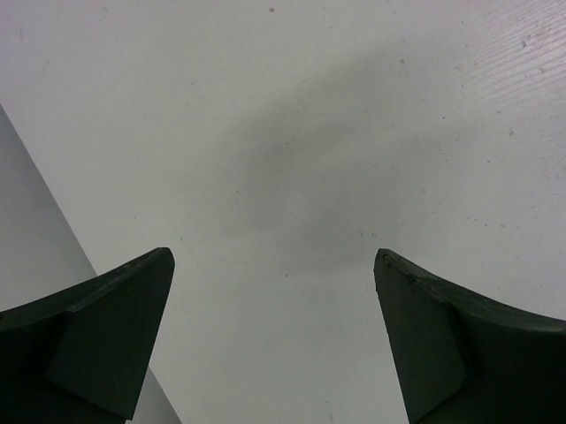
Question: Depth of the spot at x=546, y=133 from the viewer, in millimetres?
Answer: about 206 millimetres

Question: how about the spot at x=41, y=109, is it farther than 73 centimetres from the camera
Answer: no

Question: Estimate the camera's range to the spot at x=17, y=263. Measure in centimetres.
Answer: about 48.1 centimetres

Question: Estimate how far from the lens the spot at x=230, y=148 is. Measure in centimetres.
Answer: about 30.3 centimetres

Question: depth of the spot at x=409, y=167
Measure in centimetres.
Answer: about 24.6 centimetres

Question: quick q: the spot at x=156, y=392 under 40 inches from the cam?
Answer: yes

